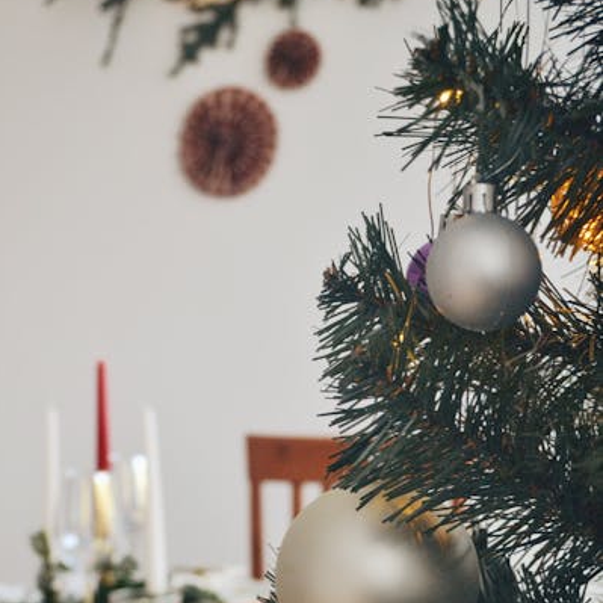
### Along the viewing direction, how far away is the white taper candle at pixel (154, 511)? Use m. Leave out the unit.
2.5

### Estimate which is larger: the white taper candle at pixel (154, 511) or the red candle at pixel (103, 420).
white taper candle

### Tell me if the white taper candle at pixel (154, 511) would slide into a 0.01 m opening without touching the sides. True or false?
false

